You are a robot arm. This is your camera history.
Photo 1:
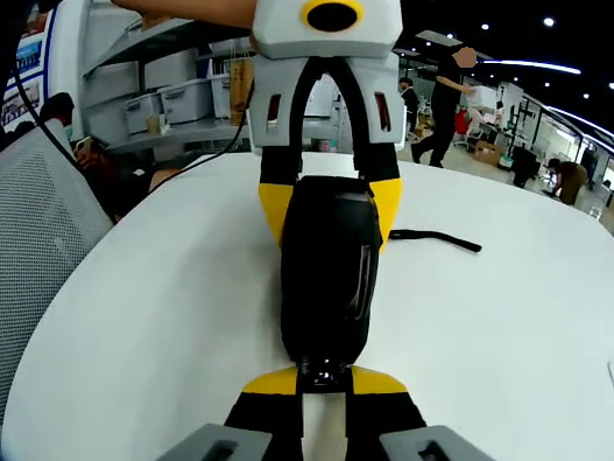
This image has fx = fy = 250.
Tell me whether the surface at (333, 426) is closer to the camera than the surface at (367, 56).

yes

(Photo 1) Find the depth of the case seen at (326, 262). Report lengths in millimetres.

100 millimeters

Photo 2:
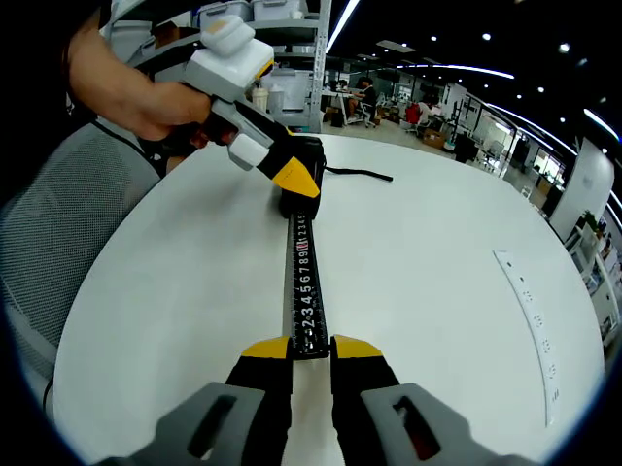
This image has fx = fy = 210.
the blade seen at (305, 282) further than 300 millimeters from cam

no

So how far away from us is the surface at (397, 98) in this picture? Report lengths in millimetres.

4474 millimeters

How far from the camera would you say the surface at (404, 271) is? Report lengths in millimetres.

193 millimeters

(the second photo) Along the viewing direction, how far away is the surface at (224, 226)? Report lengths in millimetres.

221 millimeters

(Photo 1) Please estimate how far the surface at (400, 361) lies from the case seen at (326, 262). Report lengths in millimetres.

83 millimeters

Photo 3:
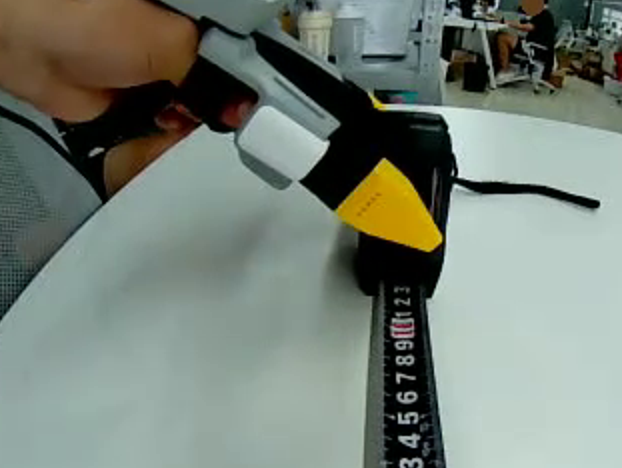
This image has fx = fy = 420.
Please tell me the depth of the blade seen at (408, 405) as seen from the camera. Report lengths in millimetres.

142 millimeters

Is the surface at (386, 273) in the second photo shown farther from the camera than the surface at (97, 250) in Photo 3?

no

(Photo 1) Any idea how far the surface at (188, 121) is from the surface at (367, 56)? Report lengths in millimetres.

1324 millimeters

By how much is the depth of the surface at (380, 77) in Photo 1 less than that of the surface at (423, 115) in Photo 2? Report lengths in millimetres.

3742 millimeters

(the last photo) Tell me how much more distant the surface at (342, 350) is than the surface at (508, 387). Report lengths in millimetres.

31 millimeters

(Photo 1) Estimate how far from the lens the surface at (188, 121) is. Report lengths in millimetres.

1140 millimeters

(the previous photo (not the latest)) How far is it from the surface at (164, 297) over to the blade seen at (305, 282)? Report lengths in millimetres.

131 millimeters

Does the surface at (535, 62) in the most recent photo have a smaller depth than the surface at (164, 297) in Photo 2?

no

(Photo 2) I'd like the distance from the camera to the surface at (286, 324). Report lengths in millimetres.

146 millimeters

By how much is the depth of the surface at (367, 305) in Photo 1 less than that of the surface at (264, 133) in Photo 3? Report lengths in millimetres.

58 millimeters

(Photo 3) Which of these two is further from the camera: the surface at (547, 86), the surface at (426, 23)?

the surface at (547, 86)

